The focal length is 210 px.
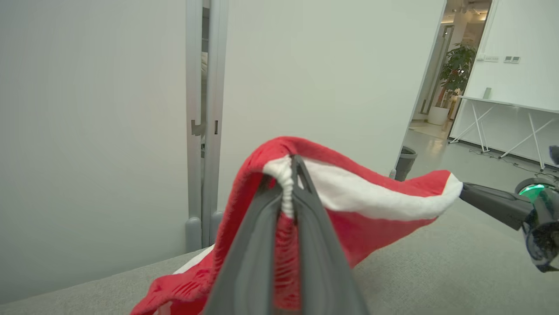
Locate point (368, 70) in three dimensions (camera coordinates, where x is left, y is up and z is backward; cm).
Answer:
(-32.0, 28.6, -76.0)

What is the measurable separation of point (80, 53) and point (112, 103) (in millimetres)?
95

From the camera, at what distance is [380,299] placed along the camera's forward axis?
268 mm

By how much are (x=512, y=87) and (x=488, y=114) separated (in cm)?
44.4

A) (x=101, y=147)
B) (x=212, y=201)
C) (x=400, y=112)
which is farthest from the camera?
(x=400, y=112)

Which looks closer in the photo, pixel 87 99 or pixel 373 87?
pixel 87 99

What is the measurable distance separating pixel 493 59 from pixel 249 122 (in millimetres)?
4108

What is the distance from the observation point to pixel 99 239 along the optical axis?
458 mm

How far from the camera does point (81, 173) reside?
405mm

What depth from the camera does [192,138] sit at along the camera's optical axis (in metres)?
0.504

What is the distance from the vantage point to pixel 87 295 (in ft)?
0.742

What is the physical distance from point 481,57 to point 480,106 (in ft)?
2.361

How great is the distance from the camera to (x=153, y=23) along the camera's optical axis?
1.278 ft

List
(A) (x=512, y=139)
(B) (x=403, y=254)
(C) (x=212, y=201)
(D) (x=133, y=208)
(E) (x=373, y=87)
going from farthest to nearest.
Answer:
(A) (x=512, y=139)
(E) (x=373, y=87)
(C) (x=212, y=201)
(D) (x=133, y=208)
(B) (x=403, y=254)

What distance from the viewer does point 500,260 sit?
386mm

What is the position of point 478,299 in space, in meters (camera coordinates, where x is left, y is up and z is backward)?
(-0.287, -0.216, -0.287)

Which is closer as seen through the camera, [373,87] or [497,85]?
[373,87]

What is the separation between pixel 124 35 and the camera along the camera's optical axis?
0.373 metres

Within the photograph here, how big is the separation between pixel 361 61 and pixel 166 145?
659mm

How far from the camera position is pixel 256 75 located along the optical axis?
1.760ft

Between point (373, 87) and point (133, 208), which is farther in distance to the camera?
point (373, 87)

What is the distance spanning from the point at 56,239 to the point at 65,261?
60 millimetres

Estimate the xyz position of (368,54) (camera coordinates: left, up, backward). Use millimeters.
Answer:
(-307, 333, -732)
